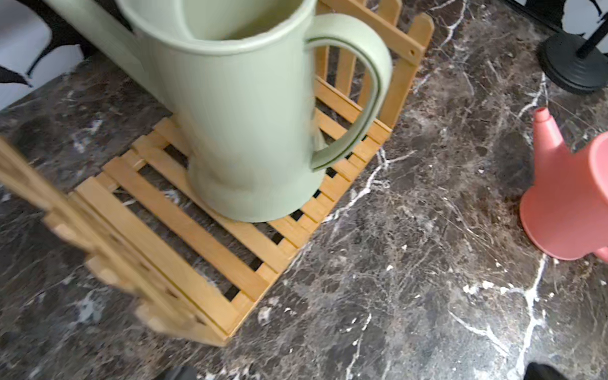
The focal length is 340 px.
Measure the straight-line distance from point (x=248, y=196) to point (x=299, y=51). I need it in inches. Number only.
Answer:
5.9
Ranking point (x=411, y=250) and point (x=299, y=51) by distance from the camera, which comes out farther?
Answer:
point (x=411, y=250)
I wonder if point (x=13, y=97) is further away from the camera than point (x=177, y=202). True or false?
Answer:
true
What is the depth value of point (x=248, y=196) (inches)? Number only.
Answer:
12.9
depth of point (x=49, y=295)
I need it in inches. Number only.
Answer:
14.1
